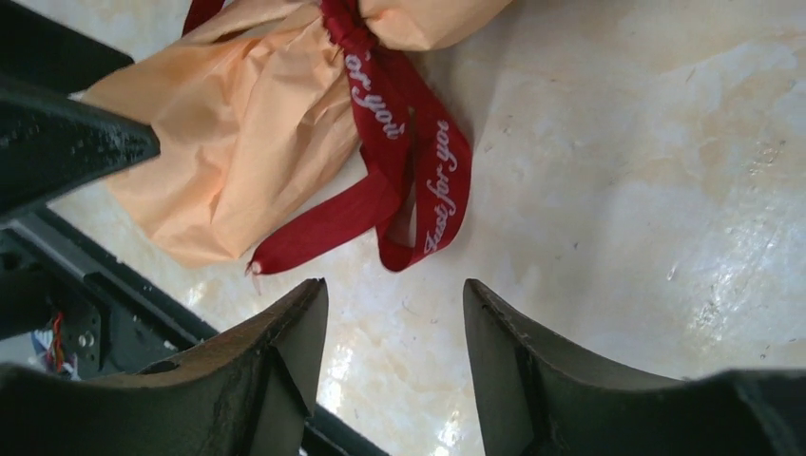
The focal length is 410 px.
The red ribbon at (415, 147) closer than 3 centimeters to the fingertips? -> No
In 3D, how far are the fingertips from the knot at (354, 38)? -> ~8.7 centimeters
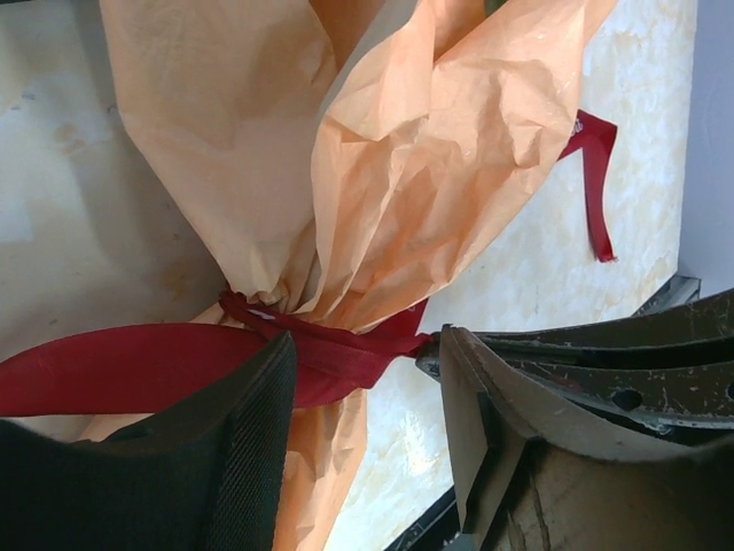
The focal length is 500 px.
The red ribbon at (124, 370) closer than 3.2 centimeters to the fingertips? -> No
